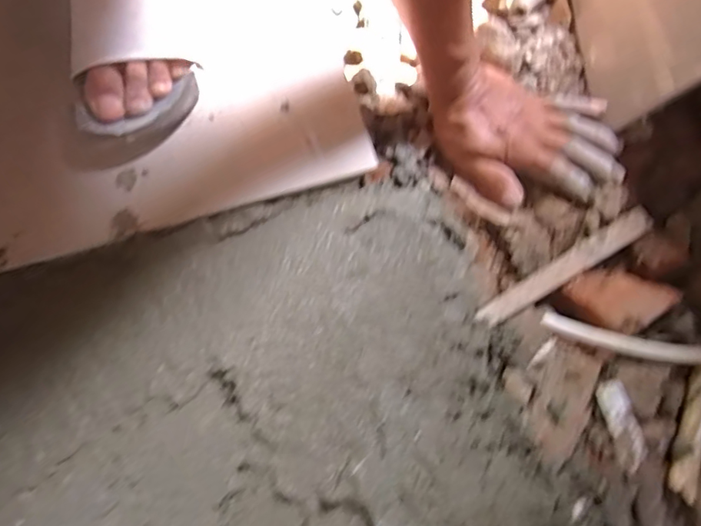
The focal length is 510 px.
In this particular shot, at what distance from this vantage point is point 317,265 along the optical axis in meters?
0.393

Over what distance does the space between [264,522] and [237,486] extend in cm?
3.0

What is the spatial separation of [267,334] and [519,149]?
24.7 centimetres

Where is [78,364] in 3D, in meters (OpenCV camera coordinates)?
(-0.201, 0.075, 0.376)

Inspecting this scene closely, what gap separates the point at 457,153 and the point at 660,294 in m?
0.191

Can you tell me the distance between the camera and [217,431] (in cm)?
36.3

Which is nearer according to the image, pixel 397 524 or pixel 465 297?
pixel 397 524

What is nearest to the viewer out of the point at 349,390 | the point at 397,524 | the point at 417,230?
the point at 397,524

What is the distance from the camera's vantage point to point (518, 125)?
417 millimetres

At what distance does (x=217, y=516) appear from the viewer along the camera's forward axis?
13.58 inches

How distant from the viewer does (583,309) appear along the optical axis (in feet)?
1.273

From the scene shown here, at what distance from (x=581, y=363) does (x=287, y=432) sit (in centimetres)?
22.2

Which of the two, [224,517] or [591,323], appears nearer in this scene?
[224,517]

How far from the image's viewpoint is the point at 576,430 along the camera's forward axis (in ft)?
1.208

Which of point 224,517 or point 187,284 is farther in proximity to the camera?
point 187,284

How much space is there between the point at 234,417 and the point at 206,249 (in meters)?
0.129

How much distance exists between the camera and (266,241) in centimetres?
40.1

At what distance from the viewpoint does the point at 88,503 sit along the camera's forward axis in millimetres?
346

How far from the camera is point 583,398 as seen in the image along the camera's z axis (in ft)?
1.227

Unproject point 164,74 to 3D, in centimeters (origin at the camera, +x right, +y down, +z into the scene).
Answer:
(-15.2, -15.3, 41.6)

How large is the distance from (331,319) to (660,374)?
0.245 metres

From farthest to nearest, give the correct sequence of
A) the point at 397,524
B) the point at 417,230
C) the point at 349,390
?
the point at 417,230 → the point at 349,390 → the point at 397,524

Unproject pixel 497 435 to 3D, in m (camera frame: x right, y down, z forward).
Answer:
(0.102, 0.119, 0.355)
